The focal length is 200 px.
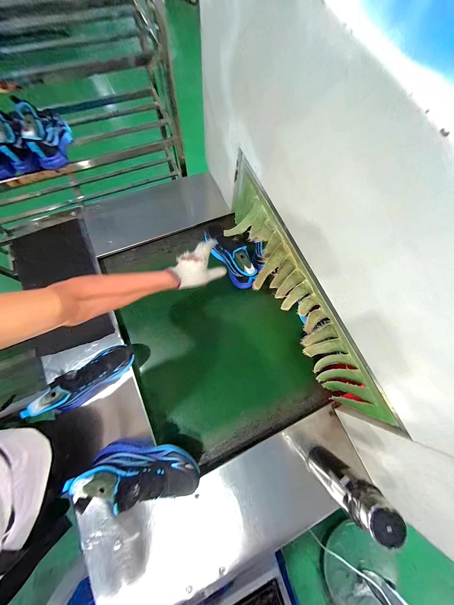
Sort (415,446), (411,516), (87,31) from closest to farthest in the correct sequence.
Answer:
1. (415,446)
2. (411,516)
3. (87,31)

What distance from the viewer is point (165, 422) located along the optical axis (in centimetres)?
60.9

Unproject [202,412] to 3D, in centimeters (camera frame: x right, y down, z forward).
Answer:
(-7.7, 35.1, 63.5)

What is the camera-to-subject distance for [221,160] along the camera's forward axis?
0.699m

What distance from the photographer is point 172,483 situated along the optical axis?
0.494 m

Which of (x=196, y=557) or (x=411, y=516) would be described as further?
(x=196, y=557)

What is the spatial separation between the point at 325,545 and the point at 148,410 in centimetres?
123.1

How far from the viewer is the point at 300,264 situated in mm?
528

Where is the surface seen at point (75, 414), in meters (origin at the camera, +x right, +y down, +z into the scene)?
(-0.518, 0.384, 0.679)

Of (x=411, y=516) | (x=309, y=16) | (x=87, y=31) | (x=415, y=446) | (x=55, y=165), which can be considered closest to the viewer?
(x=309, y=16)

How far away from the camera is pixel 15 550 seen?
0.346 meters

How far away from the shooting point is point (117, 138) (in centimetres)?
71.5

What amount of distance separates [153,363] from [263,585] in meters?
0.694

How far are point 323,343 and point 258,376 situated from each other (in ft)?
0.801

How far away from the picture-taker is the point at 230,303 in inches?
28.82

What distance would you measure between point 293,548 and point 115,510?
4.484 feet

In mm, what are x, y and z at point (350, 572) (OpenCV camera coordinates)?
(641, 1397, 1028)

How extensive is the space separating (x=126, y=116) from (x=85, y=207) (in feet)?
1.211

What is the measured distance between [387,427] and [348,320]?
0.861ft

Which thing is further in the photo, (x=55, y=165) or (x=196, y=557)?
(x=55, y=165)

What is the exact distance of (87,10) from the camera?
0.519 meters

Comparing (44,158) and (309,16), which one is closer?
(309,16)

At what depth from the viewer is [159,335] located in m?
0.696
